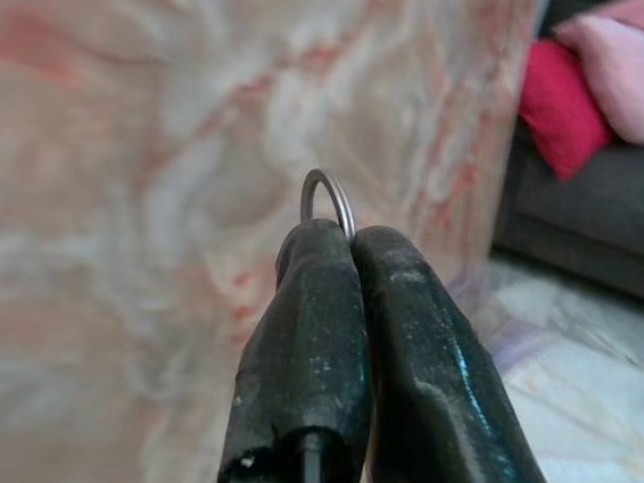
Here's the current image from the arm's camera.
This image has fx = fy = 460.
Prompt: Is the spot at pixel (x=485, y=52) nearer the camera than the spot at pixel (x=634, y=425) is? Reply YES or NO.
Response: YES.

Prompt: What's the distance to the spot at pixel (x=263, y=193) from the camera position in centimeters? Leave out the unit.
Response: 24.2

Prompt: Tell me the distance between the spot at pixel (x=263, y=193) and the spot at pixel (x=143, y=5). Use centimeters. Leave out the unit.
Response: 10.8

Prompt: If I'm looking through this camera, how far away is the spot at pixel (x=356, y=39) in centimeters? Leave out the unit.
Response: 27.1

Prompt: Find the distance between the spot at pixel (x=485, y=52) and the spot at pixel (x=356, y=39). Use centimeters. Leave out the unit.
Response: 26.3

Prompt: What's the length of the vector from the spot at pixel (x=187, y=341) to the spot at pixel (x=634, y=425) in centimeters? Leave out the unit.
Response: 106.4

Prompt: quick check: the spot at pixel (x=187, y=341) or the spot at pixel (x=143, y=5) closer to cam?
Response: spot at pixel (x=143, y=5)

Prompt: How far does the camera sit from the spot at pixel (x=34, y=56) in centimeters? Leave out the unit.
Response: 13.4

